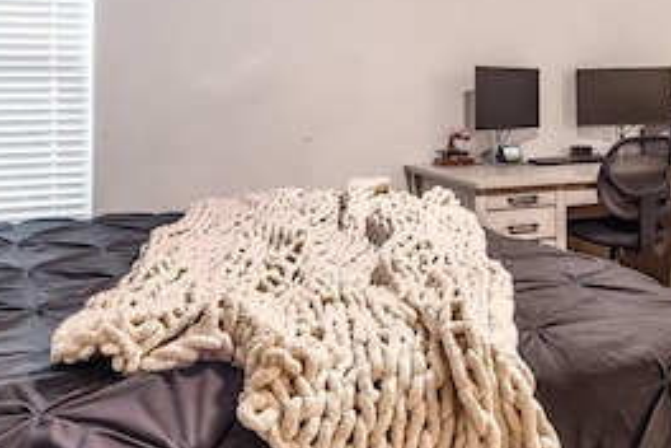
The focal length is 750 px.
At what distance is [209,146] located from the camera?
3.67 meters

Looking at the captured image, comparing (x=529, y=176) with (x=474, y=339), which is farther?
(x=529, y=176)

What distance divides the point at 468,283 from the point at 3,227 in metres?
1.65

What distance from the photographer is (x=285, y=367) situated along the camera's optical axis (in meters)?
1.15

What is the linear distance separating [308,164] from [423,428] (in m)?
2.77

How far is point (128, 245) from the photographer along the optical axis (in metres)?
2.20

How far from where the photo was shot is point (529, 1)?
413 cm

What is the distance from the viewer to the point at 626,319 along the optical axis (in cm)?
150

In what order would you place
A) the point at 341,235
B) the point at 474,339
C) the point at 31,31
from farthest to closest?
the point at 31,31 > the point at 341,235 > the point at 474,339

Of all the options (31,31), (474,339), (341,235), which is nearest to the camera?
(474,339)

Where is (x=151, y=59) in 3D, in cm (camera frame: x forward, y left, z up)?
(350, 86, 78)

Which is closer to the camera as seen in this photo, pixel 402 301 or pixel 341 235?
pixel 402 301

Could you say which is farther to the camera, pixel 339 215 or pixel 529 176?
pixel 529 176

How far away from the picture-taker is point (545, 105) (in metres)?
4.28

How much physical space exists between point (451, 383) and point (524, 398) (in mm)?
112

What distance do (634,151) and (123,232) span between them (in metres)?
2.32

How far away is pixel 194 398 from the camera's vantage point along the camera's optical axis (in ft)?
3.94

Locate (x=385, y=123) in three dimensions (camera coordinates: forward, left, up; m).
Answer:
(3.96, -0.27, 0.55)

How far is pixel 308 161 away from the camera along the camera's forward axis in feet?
12.6

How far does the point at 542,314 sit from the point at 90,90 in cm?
258

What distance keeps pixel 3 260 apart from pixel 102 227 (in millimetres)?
402

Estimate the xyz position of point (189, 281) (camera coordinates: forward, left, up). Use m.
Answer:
(1.51, 0.28, -0.10)

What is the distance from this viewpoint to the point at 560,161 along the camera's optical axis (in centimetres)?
414
